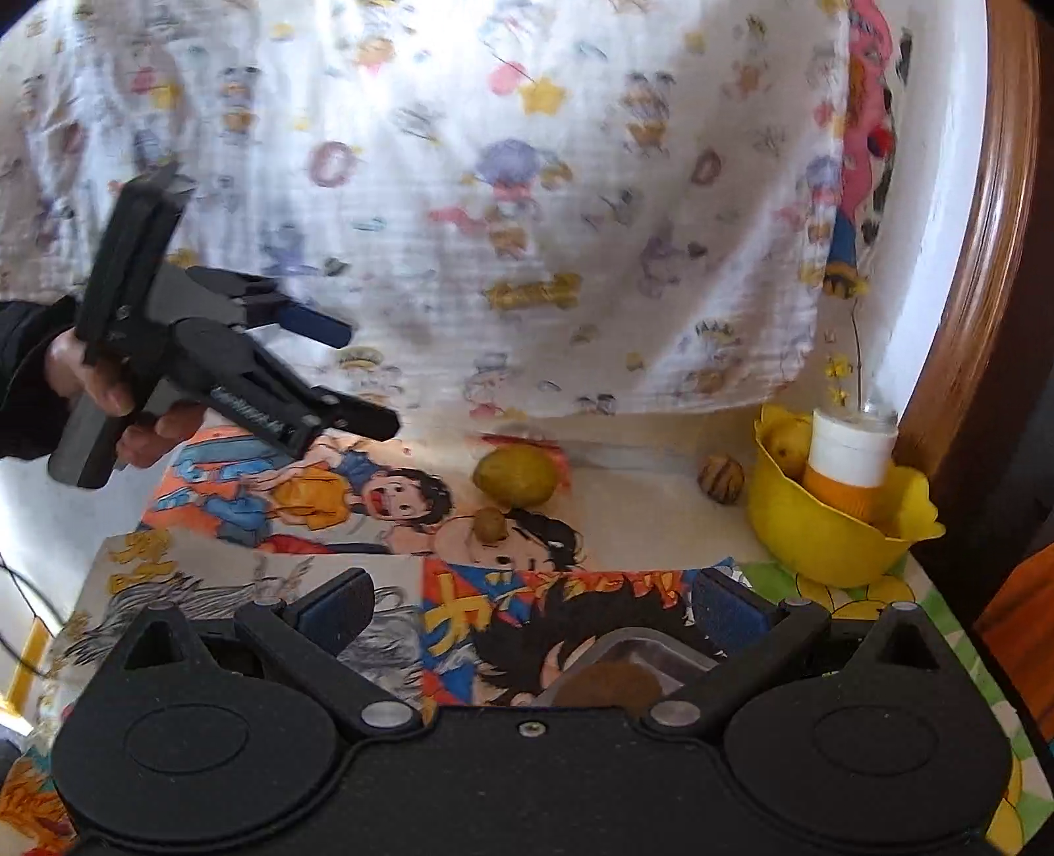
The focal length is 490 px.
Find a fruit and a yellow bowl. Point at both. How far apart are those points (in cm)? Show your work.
Fruit: at (518, 477), depth ≈ 40.0 cm
Yellow bowl: at (817, 542), depth ≈ 35.6 cm
Gap across the image ≈ 25.5 cm
Depth gap = 40.0 - 35.6 = 4.4 cm
Distance = sqrt(gap across the image^2 + depth gap^2) = sqrt(25.5^2 + 4.4^2) = 25.9 cm
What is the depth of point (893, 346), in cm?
46.0
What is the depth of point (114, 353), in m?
0.158
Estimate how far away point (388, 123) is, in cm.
26.8
